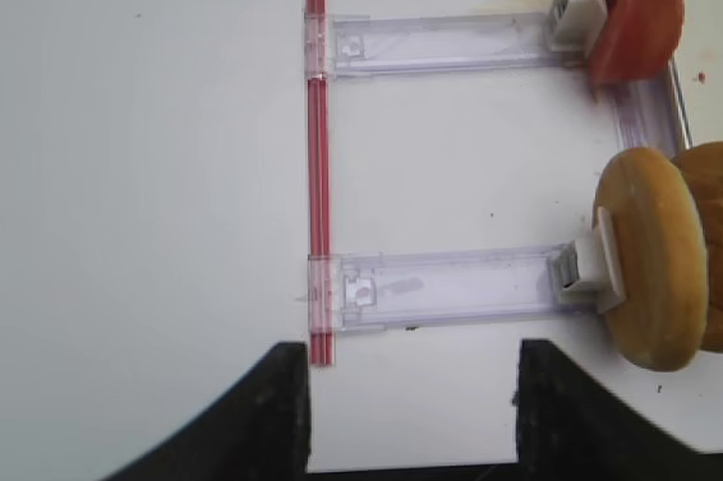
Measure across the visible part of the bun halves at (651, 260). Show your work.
Actual span ≈ 8.5 cm
Endpoints: (647, 148), (656, 370)
Span in the image = √((656 - 647)² + (370 - 148)²) = 222 px
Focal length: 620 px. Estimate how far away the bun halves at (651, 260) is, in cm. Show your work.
Depth = focal length · actual span / span in the image = 620 · 8.5 / 222 = 23.7 cm
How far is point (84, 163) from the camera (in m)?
0.330
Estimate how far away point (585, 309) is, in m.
0.308
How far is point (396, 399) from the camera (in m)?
0.297
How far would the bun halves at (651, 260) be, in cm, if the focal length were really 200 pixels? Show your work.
Depth = focal length · actual span / span in the image = 200 · 8.5 / 222 = 7.7 cm
